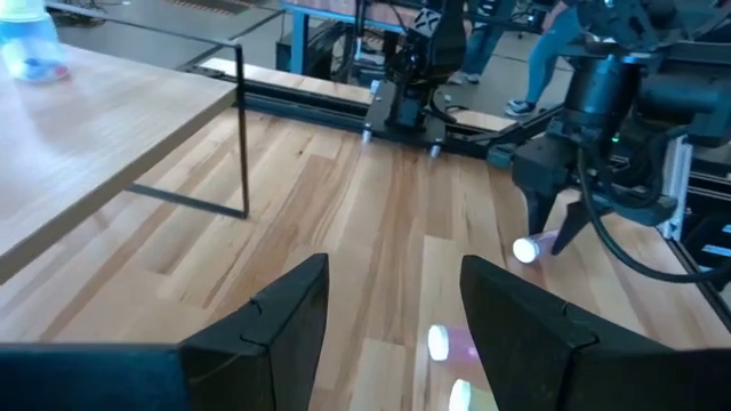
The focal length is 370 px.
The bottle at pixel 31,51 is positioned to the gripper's left.
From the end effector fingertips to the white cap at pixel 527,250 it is 33 centimeters.
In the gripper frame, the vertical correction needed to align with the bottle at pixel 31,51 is 7 centimeters up.
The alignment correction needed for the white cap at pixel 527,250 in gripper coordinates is 16 centimeters right and 12 centimeters down.
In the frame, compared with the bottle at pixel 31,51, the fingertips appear lower.
